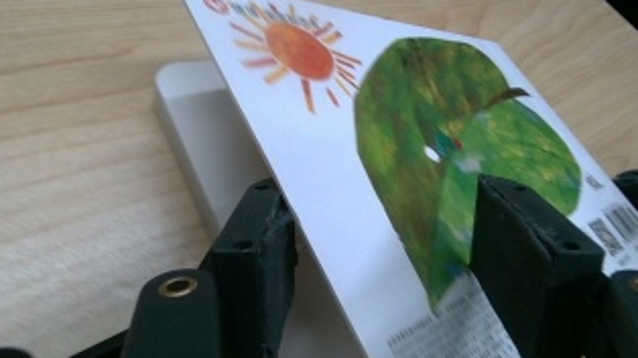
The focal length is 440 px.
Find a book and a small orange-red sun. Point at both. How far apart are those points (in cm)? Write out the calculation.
Book: at (391, 108), depth ~ 13.7 cm
Small orange-red sun: at (295, 45), depth ~ 12.6 cm
Offset in the image plane ~ 3.3 cm
Depth offset = 13.7 - 12.6 = 1.1 cm
Distance = sqrt(offset in the image plane**2 + depth offset**2) = sqrt(3.3**2 + 1.1**2) = 3.5 cm
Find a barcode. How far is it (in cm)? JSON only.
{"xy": [624, 220], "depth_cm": 18.5}
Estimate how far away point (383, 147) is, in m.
0.118
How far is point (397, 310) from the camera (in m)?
0.086
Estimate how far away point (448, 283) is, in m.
0.097
